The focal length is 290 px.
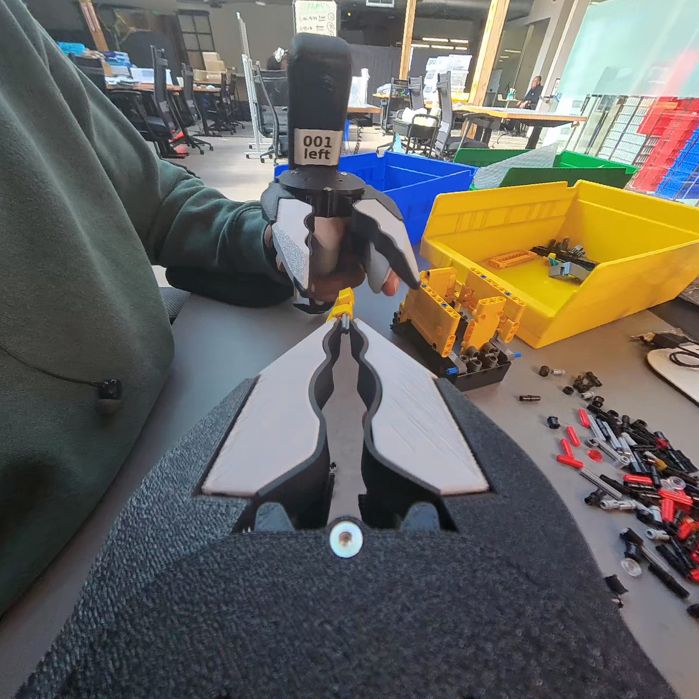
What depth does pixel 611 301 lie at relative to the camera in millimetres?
297

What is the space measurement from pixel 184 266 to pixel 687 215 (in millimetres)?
631

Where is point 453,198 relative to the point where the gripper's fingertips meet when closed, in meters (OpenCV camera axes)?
(0.135, -0.182, 0.229)

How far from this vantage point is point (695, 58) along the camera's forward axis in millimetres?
3083

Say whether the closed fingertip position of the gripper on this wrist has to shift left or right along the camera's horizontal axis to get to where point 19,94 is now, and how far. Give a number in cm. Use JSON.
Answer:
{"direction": "left", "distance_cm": 20.5}

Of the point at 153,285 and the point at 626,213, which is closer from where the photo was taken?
the point at 153,285

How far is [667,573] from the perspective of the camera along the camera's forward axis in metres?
0.161

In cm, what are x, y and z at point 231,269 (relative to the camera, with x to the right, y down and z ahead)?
(-14.2, -9.6, 35.2)

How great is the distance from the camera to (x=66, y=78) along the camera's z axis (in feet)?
0.761

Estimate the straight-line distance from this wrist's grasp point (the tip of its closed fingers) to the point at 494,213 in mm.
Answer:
384

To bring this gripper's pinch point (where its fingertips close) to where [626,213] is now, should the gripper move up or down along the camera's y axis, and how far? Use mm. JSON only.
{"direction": "up", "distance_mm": 181}

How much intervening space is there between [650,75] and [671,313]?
211.86 inches

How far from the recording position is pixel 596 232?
45.2 centimetres

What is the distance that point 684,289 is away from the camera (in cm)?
38.5

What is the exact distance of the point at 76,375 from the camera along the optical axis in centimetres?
17.7

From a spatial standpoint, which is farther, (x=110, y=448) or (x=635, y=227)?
(x=635, y=227)

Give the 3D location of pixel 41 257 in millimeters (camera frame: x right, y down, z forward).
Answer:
(-177, -53, 168)

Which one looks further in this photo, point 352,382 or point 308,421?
point 352,382

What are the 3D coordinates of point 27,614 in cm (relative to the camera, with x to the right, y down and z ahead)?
(-15.9, 13.1, 14.5)

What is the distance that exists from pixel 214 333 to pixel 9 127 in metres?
0.189

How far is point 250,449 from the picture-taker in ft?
0.236

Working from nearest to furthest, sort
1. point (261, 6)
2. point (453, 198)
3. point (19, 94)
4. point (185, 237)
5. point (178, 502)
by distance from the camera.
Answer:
point (178, 502) → point (19, 94) → point (185, 237) → point (453, 198) → point (261, 6)

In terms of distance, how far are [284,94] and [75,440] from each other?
3831 mm

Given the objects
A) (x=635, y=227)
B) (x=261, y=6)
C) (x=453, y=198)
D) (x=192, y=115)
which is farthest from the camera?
(x=261, y=6)

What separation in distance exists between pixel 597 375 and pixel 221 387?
35.3 cm

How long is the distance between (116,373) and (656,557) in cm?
35.4

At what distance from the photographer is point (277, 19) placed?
4785 millimetres
